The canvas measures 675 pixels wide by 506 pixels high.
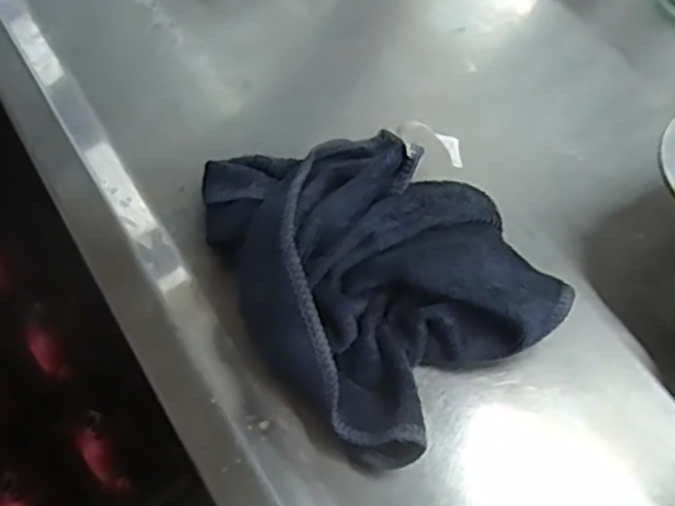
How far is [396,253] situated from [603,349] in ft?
0.39

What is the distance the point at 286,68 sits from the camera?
650 mm

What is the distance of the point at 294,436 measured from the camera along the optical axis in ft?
1.11

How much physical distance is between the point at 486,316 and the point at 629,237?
0.12 m

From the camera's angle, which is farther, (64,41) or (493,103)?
(64,41)

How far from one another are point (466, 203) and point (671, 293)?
125mm

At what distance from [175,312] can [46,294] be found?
0.54m

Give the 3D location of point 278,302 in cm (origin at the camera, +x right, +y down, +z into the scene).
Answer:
(-2.7, 2.3, 32.7)

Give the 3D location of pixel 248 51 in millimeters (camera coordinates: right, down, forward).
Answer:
(-76, -173, 613)

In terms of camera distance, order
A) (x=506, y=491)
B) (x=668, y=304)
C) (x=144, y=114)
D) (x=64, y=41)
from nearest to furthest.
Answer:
1. (x=506, y=491)
2. (x=668, y=304)
3. (x=64, y=41)
4. (x=144, y=114)

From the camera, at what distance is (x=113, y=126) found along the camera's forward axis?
0.58m

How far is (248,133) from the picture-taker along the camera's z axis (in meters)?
0.67

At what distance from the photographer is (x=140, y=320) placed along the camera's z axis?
14.08 inches

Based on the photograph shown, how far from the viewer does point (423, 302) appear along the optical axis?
0.34 meters

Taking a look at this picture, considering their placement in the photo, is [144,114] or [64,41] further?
[144,114]

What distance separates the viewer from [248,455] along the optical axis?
12.85 inches

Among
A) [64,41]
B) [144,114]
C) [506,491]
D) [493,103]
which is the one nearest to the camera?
[506,491]

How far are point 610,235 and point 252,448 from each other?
0.23 metres

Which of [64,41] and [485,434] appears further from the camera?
[64,41]

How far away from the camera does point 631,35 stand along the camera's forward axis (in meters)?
0.48

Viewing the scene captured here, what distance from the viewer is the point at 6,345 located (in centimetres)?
82.0

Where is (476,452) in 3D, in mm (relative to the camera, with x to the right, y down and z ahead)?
(65, 93, 333)

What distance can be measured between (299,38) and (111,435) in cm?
46.7
